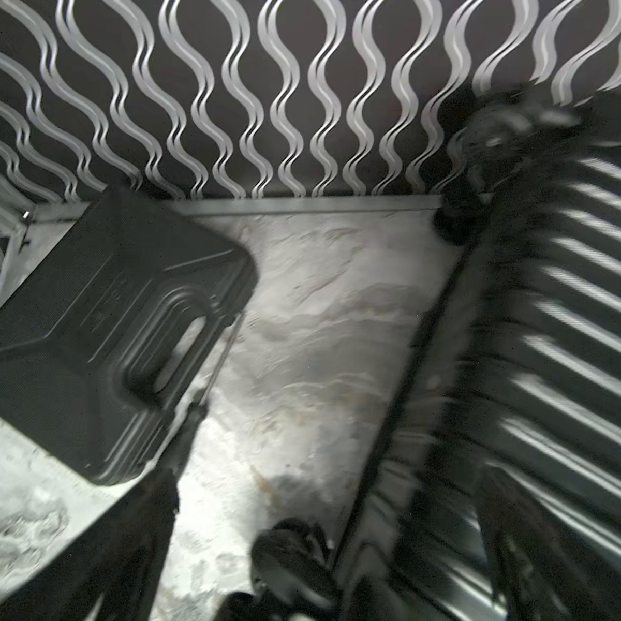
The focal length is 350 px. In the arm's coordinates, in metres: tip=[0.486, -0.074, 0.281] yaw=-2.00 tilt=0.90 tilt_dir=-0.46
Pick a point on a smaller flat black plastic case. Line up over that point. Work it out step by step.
Smaller flat black plastic case: pixel (109, 334)
Going straight down, the gripper lands at: (321, 476)
Gap right in the image: about -0.194 m
Gap up in the image: about 0.111 m
Image right, in the arm's axes = (cos(yaw), sin(yaw)) = (cos(-2.00), sin(-2.00)) = (-0.416, -0.909)
Image up, in the arm's axes = (-sin(yaw), cos(yaw)) = (0.909, -0.416)
Move = gap right * image right + gap up * image up = -0.194 * (-0.416, -0.909) + 0.111 * (0.909, -0.416) = (0.182, 0.130) m
New position = tip + move = (0.486, -0.074) + (0.182, 0.130) = (0.668, 0.056) m
Length of the move = sqrt(0.182^2 + 0.130^2) = 0.224 m
Lined up already (within 0.02 m)? 0.224 >= 0.02, so no
